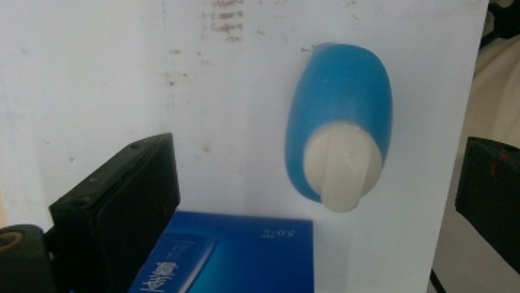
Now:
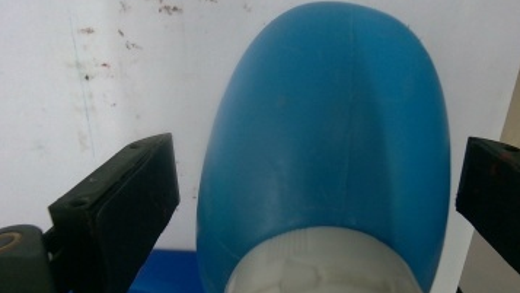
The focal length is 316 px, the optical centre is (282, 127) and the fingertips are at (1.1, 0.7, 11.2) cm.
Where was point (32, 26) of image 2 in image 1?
[139, 48]
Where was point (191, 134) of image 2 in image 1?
[241, 125]
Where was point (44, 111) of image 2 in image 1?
[138, 106]
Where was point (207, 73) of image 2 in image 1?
[255, 82]
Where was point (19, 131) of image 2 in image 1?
[118, 120]
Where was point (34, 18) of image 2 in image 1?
[141, 43]
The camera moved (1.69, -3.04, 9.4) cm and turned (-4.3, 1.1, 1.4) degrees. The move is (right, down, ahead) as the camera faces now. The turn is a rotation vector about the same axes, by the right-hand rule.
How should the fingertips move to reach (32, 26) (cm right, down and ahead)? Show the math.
Match in image 1: (139, 48)
Lens distortion: small
Corrected for the turn = (139, 48) rotated by (4.3, -1.1, -1.4) degrees = (126, 25)
Shift in x = 126 - 32 = 94 px
Pixels from centre = 126 - 282 = -156 px
Depth = (focal length * move right - pixels from centre * move ahead) / shift = (316 * 1.69 - (-156) * 9.4) / 94 = (534.04 - (-1466.4)) / 94 = 2000.44 / 94 = 21.3 cm
Right of the camera ≈ -17.1 cm
Down from the camera ≈ -6.8 cm
From the fingertips = (right, down, depth) - fingertips = (-17.1, -6.8, 21.3) - (1.1, 0.7, 11.2) = (-18.2, -7.5, 10.1) cm
Would the fingertips close on that exact spot? no
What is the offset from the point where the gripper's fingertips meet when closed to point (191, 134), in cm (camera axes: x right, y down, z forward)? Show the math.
Match in image 1: (241, 125)
Lens distortion: small
Corrected for the turn = (241, 125) rotated by (4.3, -1.1, -1.4) degrees = (234, 102)
Shift in x = 234 - 191 = 43 px
Pixels from centre = 234 - 282 = -48 px
Depth = (focal length * move right - pixels from centre * move ahead) / shift = (316 * 1.69 - (-48) * 9.4) / 43 = (534.04 - (-451.2)) / 43 = 985.24 / 43 = 22.9 cm
Right of the camera = (x - centre x) * depth / focal length = (191 - 282) * 22.9 / 316 = -6.6 cm
Down from the camera = (y - centre y) * depth / focal length = (134 - 127) * 22.9 / 316 = 0.5 cm
From the fingertips = (right, down, depth) - fingertips = (-6.6, 0.5, 22.9) - (1.1, 0.7, 11.2) = (-7.7, -0.2, 11.7) cm
Would the fingertips close on that exact spot? no
